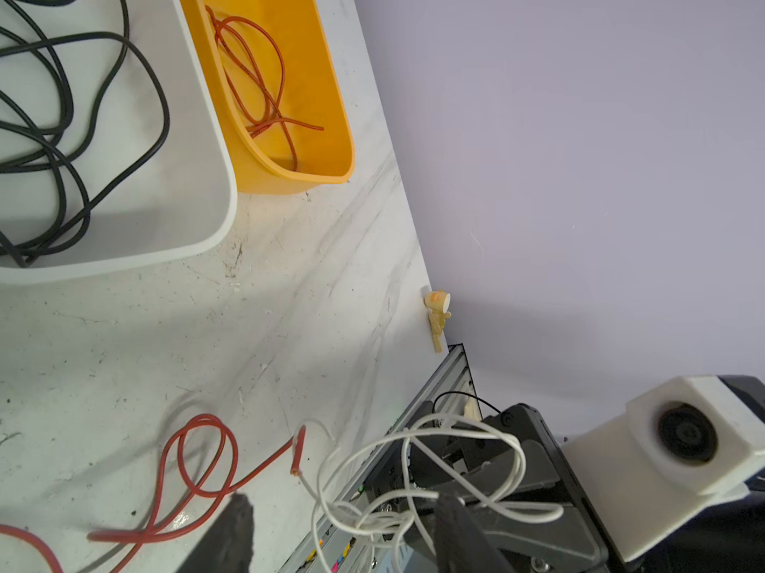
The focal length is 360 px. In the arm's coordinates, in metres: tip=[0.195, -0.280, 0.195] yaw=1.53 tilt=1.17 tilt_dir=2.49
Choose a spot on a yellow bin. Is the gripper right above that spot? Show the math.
Yellow bin: at (317, 90)
Spot straight below the gripper: (74, 497)
Gap right in the picture ≈ 0.114 m
Gap up in the picture ≈ 0.353 m
Picture right, in the arm's axes = (cos(yaw), sin(yaw)) = (cos(1.53), sin(1.53)) = (0.041, 0.999)
Picture up, in the arm's axes = (-sin(yaw), cos(yaw)) = (-0.999, 0.041)
Move = gap right * picture right + gap up * picture up = 0.114 * (0.041, 0.999) + 0.353 * (-0.999, 0.041) = (-0.348, 0.128) m
New position = tip + move = (0.195, -0.280) + (-0.348, 0.128) = (-0.153, -0.152) m
Distance to move = sqrt((-0.348)^2 + 0.128^2) = 0.371 m
Lined up (within 0.02 m)? 0.371 >= 0.02, so no
